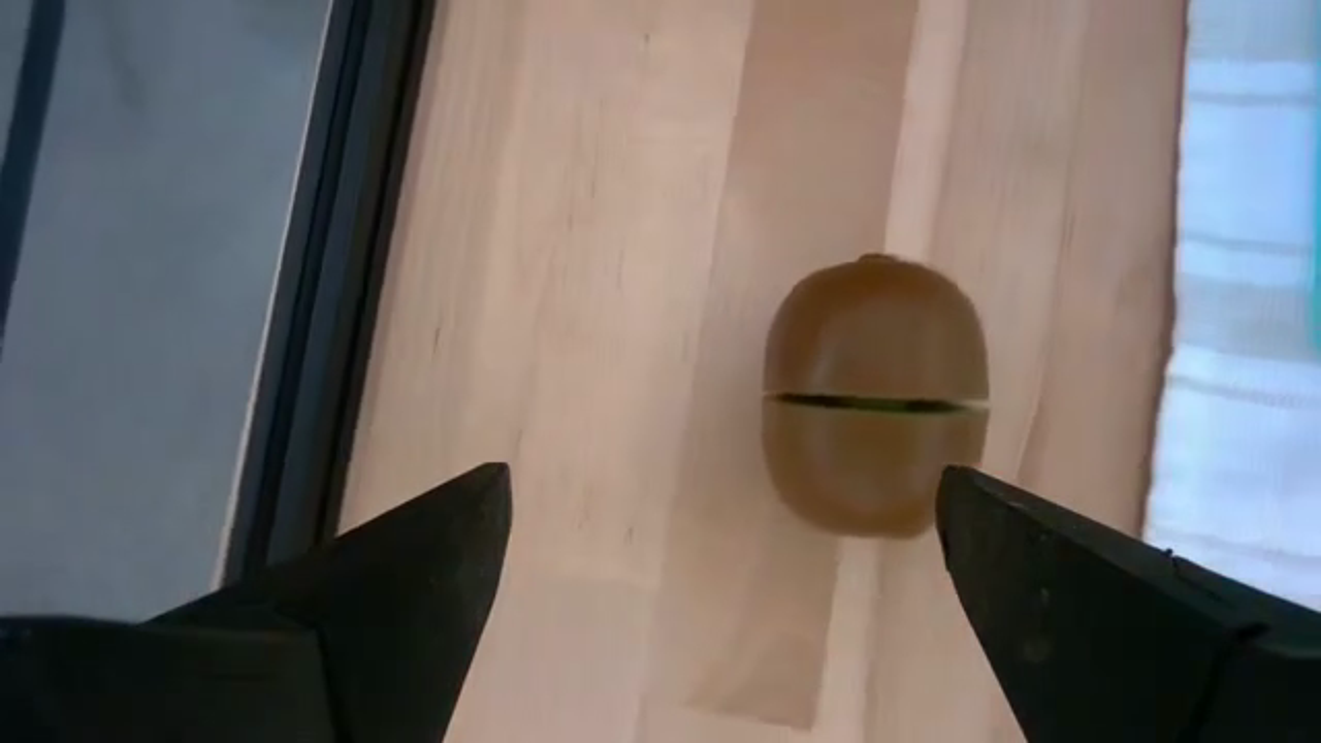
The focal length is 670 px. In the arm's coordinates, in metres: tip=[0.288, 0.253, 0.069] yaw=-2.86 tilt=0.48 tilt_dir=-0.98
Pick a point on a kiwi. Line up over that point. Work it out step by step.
Kiwi: pixel (874, 393)
Spot straight below the gripper: (747, 478)
Offset right in the picture ~ 0.027 m
Offset up in the picture ~ 0.018 m
Picture right, in the arm's axes = (cos(yaw), sin(yaw)) = (cos(-2.86), sin(-2.86)) = (-0.961, -0.278)
Picture up, in the arm's axes = (-sin(yaw), cos(yaw)) = (0.278, -0.961)
Move = offset right * picture right + offset up * picture up = 0.027 * (-0.961, -0.278) + 0.018 * (0.278, -0.961) = (-0.021, -0.025) m
New position = tip + move = (0.288, 0.253) + (-0.021, -0.025) = (0.267, 0.228) m
Length of the move = sqrt((-0.021)**2 + (-0.025)**2) = 0.033 m
Lined up before the move (within 0.02 m)? 0.033 >= 0.02, so no
